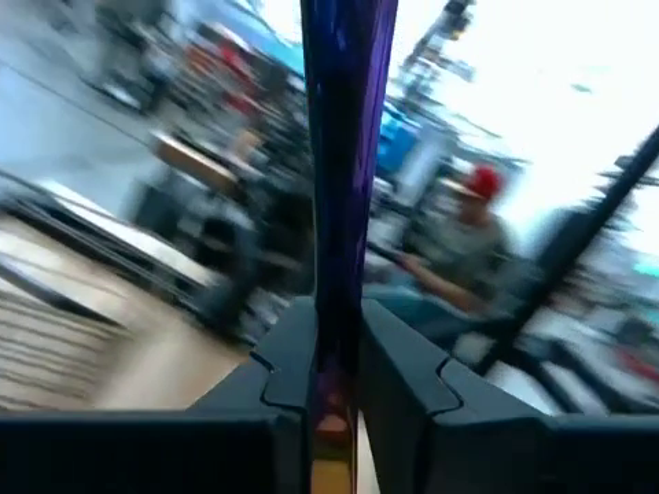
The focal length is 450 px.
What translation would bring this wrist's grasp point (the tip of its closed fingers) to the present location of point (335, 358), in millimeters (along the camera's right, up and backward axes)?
(-1, -5, 13)

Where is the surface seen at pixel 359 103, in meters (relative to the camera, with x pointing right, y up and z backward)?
(0.005, 0.024, -0.076)

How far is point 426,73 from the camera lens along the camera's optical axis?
354.8cm

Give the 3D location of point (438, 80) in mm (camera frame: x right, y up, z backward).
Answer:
(849, 1309, -3561)

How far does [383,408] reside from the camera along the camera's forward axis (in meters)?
0.082

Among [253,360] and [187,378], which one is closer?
[253,360]

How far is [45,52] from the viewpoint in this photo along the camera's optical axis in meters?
3.971

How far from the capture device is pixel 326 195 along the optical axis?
3.35 inches

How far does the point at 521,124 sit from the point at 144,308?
3.601 meters

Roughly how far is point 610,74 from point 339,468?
13.698ft

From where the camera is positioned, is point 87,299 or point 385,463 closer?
point 385,463

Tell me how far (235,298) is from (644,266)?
3362mm

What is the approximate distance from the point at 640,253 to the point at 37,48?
17.201 ft

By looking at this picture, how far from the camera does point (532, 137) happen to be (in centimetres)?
360.0

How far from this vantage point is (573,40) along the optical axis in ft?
11.427

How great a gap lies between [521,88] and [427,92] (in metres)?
0.712

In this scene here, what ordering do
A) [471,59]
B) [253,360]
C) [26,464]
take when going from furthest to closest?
[471,59]
[253,360]
[26,464]

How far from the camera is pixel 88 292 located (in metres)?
0.605

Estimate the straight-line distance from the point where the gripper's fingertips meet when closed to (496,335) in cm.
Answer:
66.6

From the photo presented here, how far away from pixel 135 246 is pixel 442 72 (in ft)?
10.932

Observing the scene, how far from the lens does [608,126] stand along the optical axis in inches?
138.73

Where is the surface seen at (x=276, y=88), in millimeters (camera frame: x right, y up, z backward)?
(-465, 1377, -3844)

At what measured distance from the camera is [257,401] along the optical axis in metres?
0.061

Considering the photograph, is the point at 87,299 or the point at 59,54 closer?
the point at 87,299

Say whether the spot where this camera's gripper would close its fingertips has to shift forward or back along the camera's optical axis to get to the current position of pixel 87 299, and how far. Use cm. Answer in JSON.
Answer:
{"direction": "forward", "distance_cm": 47.6}

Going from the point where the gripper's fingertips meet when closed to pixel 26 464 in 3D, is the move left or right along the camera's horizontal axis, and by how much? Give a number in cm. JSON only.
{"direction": "left", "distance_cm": 2.6}

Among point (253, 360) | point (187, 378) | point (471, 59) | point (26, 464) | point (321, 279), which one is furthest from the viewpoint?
point (471, 59)
